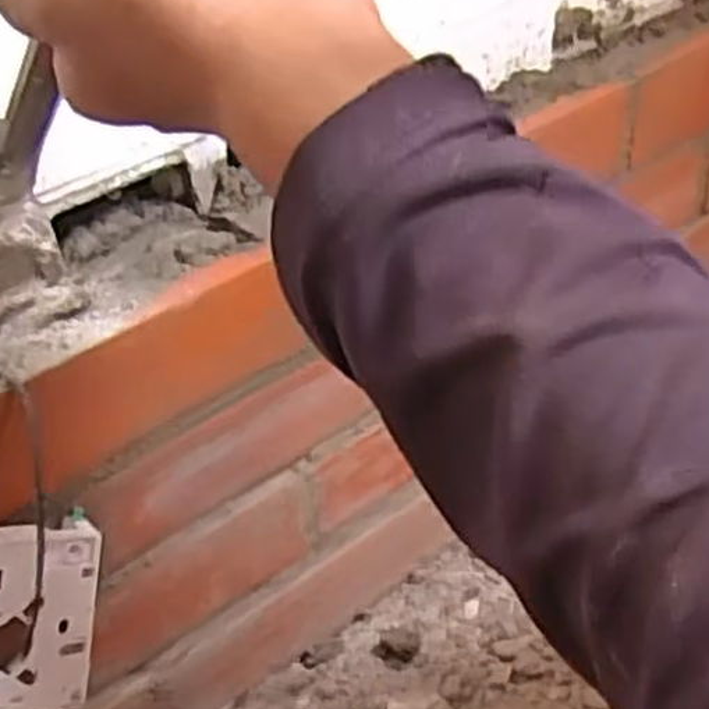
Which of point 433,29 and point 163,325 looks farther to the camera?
point 433,29

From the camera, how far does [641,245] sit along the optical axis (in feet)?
0.834

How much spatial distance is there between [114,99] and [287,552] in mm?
347

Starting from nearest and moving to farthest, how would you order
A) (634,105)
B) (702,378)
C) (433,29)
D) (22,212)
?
(702,378) → (22,212) → (433,29) → (634,105)

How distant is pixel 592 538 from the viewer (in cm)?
22.9

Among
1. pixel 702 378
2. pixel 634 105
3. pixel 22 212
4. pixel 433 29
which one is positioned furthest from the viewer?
pixel 634 105

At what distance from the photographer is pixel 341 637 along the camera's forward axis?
64.5 centimetres

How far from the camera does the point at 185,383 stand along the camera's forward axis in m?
0.476

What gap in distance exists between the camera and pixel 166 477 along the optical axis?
50.4cm

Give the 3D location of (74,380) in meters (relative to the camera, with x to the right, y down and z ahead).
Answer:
(-0.118, 0.012, 0.443)

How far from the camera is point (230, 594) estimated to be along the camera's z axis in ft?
1.888

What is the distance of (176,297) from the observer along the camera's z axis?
0.465 metres

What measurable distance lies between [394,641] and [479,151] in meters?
0.420

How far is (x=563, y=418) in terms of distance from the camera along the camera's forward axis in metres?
0.234

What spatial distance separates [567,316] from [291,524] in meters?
0.367

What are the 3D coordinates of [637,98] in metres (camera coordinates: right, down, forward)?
(0.171, -0.152, 0.612)

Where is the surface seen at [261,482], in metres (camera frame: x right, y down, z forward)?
(-0.049, 0.070, 0.551)

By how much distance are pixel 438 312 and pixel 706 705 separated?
0.110 meters

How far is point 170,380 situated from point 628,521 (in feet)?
0.943

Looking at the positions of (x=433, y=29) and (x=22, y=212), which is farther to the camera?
(x=433, y=29)

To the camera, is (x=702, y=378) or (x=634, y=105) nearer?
(x=702, y=378)

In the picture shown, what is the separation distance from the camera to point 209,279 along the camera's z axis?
473 mm

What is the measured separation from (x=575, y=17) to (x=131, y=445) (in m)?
0.361
